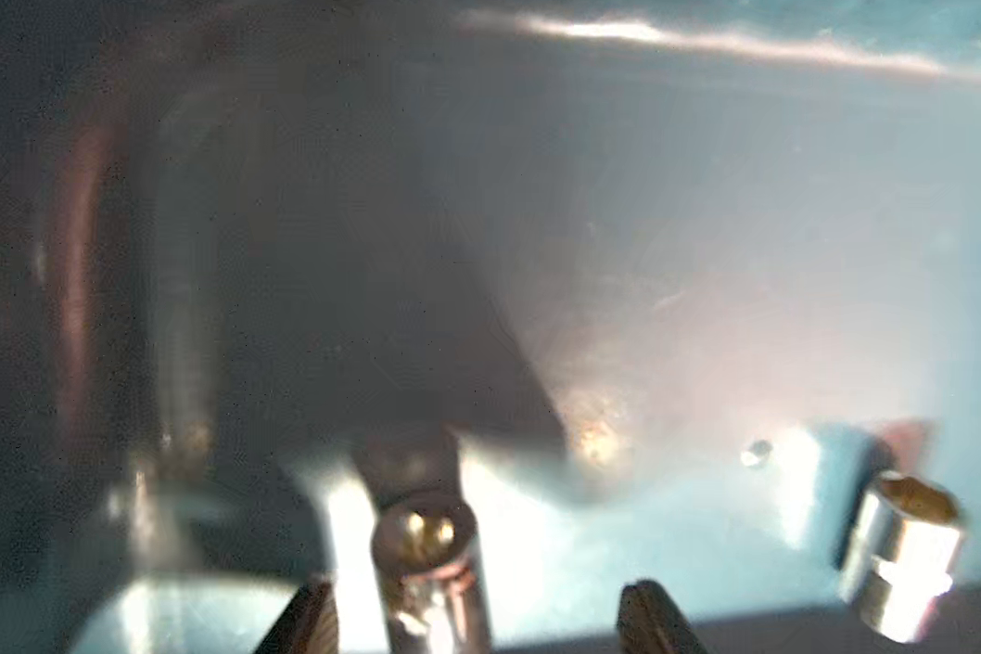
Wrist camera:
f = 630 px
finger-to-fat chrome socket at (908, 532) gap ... 8cm.
